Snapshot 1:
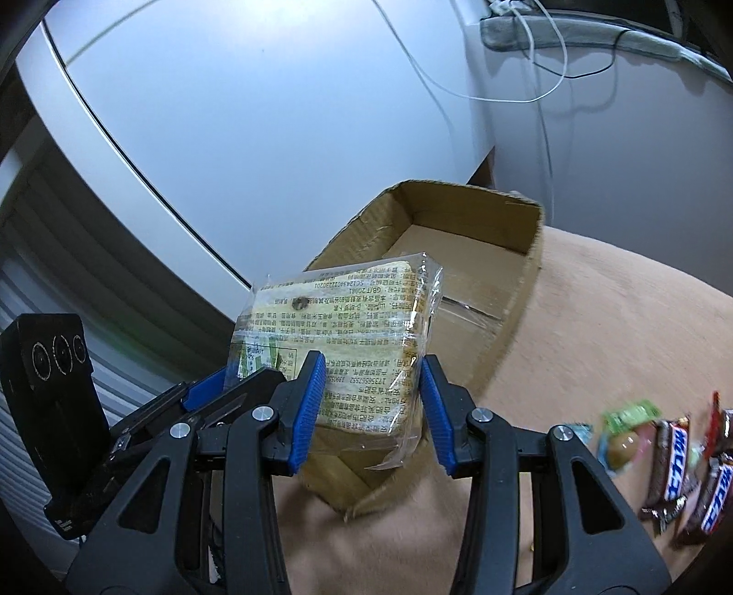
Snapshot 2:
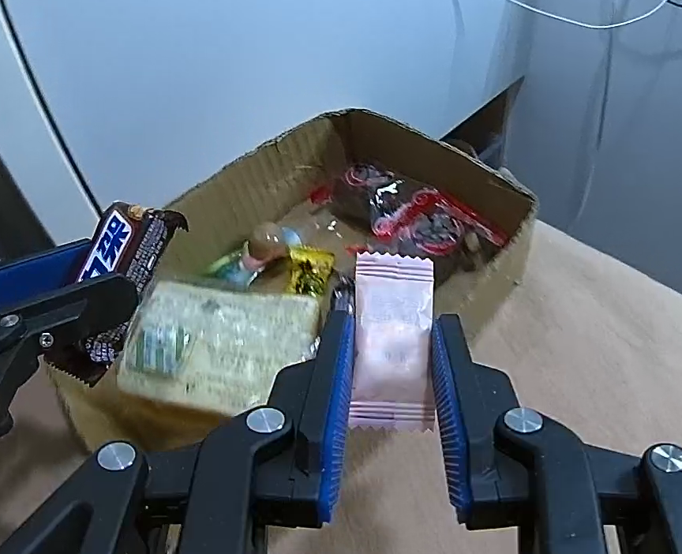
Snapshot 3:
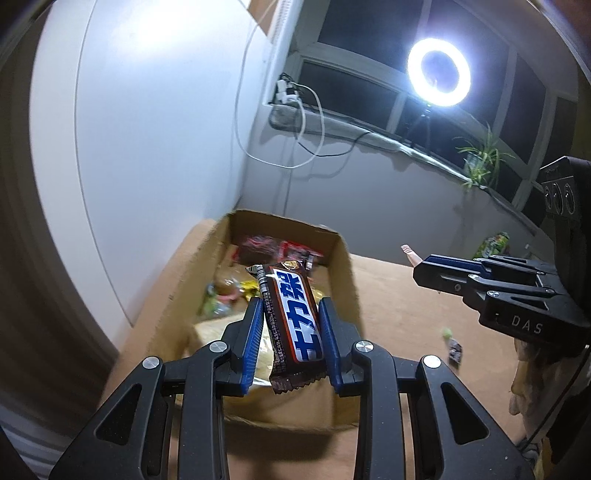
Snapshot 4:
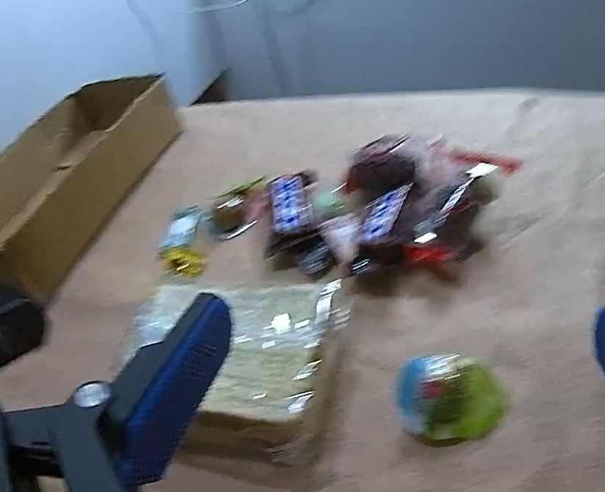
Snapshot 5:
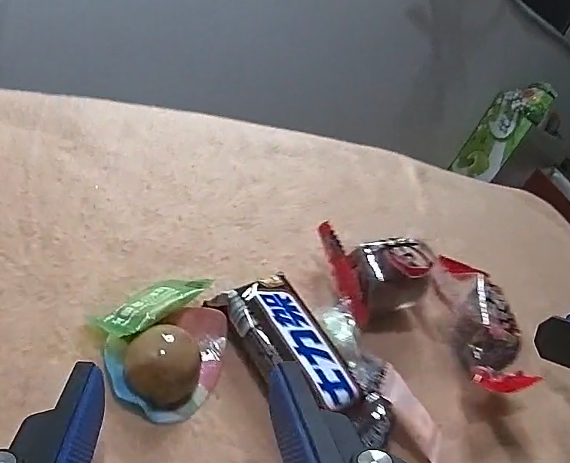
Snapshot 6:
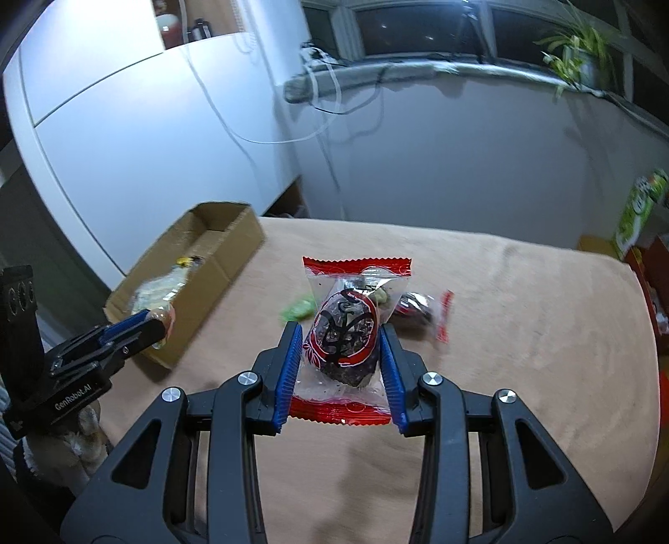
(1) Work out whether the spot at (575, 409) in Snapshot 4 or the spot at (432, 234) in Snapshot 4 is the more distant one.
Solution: That's the spot at (432, 234) in Snapshot 4.
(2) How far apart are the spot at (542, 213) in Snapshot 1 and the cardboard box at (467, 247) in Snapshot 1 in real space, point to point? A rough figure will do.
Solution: It's about 10cm.
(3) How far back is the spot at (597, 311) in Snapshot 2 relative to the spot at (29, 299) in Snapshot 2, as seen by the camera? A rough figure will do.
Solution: Depth difference is 13cm.
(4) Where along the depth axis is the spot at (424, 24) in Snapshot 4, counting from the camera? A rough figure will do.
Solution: That's 71cm.
